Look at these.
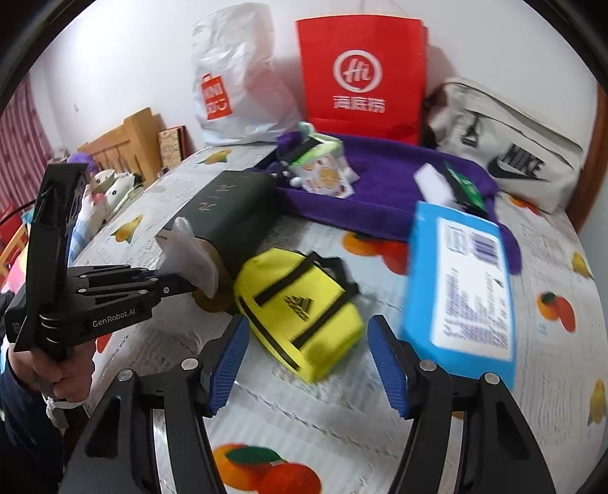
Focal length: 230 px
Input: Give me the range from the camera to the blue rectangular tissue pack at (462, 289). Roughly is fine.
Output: It's 131 millimeters away.
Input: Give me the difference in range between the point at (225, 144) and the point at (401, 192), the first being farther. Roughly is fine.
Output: Around 175 millimeters, I think.
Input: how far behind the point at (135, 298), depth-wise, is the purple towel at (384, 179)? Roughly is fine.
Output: About 206 millimeters further away.
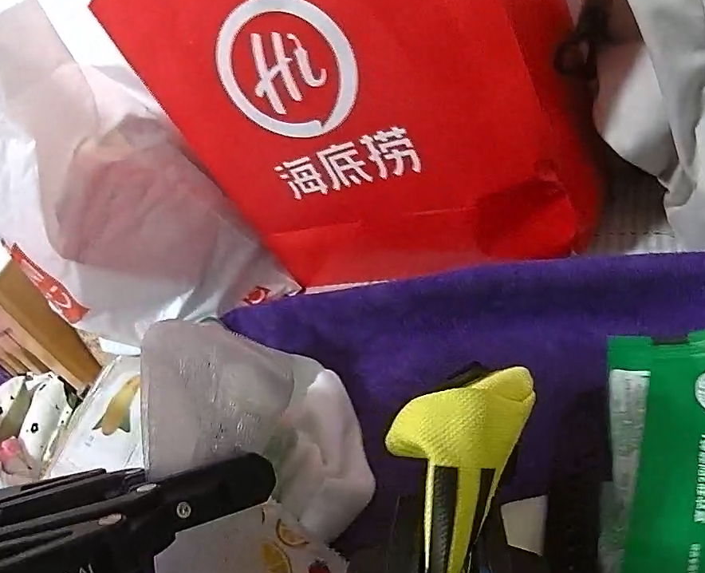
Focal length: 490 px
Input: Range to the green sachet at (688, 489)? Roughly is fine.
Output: About 100 millimeters from the camera.
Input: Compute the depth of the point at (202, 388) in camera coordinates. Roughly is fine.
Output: Maybe 173 millimeters.
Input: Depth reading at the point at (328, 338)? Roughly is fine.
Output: It's roughly 283 millimeters from the lens.
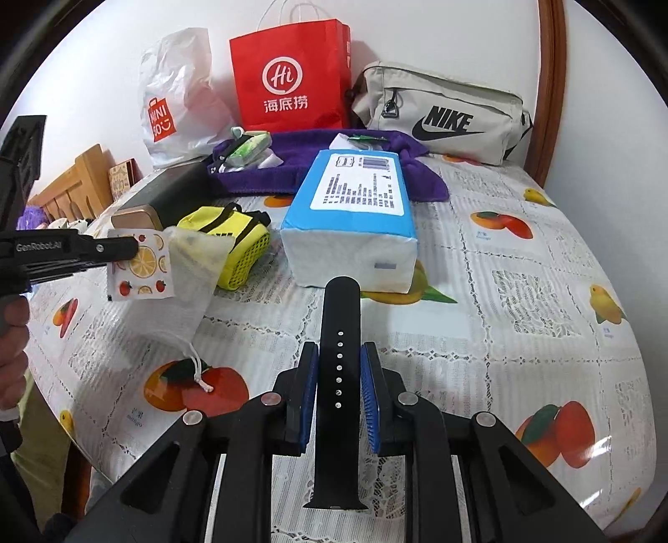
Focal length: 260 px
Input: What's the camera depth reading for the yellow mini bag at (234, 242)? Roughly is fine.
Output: I'd say 196 millimeters.
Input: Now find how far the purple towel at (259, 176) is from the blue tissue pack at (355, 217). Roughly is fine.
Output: About 188 millimeters.
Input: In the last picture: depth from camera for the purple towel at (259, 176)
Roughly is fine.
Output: The purple towel at (259, 176) sits about 285 millimeters away.
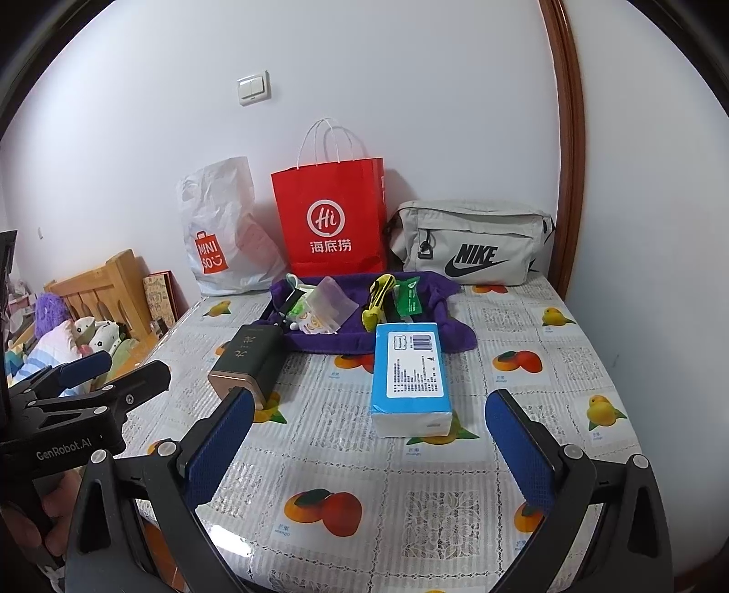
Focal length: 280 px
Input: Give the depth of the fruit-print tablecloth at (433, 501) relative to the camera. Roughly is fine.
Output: 239 millimeters, roughly.
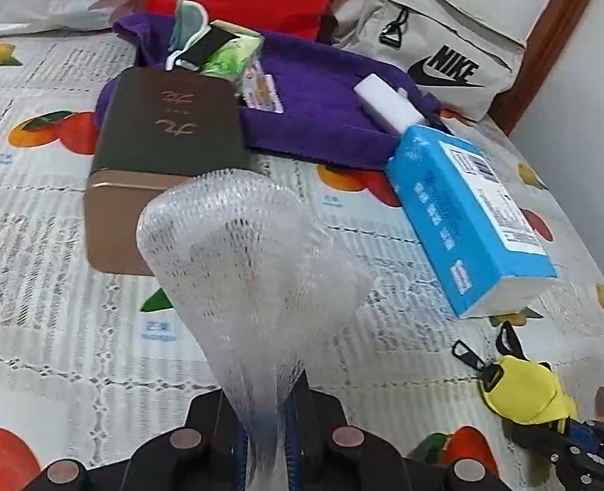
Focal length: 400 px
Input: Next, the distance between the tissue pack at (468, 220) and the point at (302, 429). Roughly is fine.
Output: roughly 218 millimeters
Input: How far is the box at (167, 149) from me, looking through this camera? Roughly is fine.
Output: 176 millimeters from the camera.
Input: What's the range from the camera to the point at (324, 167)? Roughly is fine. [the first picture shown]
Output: The camera is 281 millimeters from the point at (324, 167).
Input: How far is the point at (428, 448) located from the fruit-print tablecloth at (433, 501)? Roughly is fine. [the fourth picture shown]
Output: That's roughly 69 millimeters.
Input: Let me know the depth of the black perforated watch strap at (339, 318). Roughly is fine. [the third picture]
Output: The black perforated watch strap at (339, 318) sits about 129 millimeters away.
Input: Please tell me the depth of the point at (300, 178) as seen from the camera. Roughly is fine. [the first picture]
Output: That's 301 millimeters.
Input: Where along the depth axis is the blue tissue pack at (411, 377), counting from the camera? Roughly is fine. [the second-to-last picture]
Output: The blue tissue pack at (411, 377) sits about 320 millimeters away.
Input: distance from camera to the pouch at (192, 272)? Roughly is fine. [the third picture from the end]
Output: Roughly 189 millimeters from the viewpoint.
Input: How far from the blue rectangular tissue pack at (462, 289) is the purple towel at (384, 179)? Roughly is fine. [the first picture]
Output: Estimated: 238 millimeters.
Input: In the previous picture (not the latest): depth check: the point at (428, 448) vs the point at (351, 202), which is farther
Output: My answer is the point at (351, 202).
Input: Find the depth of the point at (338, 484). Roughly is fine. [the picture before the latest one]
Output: I'd estimate 266 millimeters.
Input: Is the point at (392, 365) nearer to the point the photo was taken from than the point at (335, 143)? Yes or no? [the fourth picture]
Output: yes
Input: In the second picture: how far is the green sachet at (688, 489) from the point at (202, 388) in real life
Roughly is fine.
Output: ~163 millimeters
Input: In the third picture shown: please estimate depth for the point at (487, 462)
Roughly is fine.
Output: Its depth is about 46 millimeters.
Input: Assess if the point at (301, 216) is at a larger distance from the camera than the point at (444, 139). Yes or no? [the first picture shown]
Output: no
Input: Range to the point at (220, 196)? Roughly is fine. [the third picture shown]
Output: I'd estimate 317 millimeters.
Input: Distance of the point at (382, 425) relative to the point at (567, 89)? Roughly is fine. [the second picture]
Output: Roughly 194 millimeters.
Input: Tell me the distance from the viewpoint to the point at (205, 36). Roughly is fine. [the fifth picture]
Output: 310 millimeters or so.
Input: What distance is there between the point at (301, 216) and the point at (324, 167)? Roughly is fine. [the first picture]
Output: Best guess: 71 millimeters.
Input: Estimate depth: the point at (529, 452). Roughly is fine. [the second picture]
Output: Maybe 182 millimeters.
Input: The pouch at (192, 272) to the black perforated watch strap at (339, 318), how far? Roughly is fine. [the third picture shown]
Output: That's roughly 139 millimeters.
